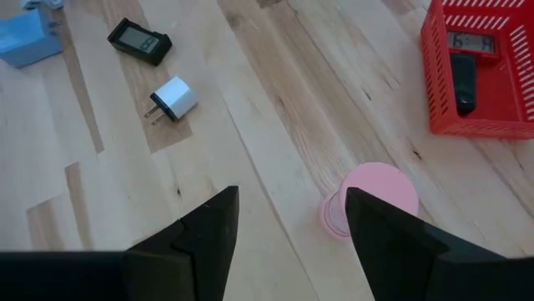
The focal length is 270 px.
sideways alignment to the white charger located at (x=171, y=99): 103mm left.
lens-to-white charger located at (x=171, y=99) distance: 260mm.
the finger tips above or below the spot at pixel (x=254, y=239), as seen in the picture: Above.
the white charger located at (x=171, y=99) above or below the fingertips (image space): Above.
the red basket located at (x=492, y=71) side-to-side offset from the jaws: 225mm right.
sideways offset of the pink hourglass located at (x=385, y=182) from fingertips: 57mm right.
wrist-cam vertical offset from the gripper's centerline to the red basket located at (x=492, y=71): 35mm up.
